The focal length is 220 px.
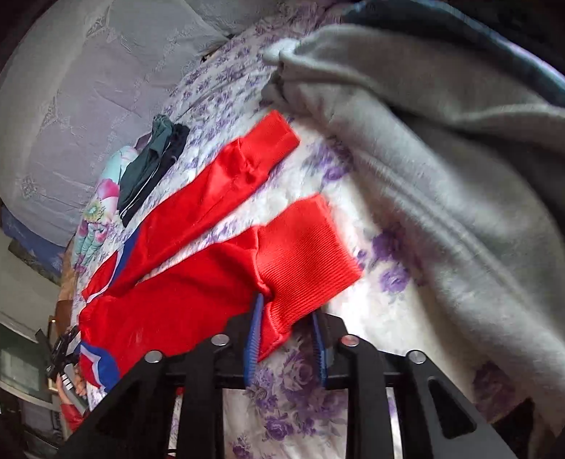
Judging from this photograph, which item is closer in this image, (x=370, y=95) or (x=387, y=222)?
(x=387, y=222)

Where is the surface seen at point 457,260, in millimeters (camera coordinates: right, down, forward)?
(75, 12, 73)

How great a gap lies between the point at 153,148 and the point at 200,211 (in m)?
0.289

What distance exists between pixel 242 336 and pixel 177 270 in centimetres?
14.6

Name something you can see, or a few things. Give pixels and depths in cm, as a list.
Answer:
- grey fleece garment [447,159]: 9.9 cm

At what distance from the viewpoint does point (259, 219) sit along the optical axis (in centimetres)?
19.0

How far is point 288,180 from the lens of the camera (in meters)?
0.189

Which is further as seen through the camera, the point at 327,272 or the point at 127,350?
the point at 127,350

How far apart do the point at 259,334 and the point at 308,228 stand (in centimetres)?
6.5

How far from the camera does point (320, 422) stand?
8.5cm

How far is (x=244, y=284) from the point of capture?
5.70 inches

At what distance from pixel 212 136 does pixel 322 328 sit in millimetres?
400

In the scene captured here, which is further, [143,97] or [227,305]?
[143,97]

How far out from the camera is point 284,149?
210 millimetres

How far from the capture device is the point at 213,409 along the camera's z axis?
0.043 metres

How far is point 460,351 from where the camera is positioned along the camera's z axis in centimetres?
6.7

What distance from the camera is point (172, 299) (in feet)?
0.628

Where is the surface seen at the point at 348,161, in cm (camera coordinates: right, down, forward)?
(5.1, -5.3, 16.2)
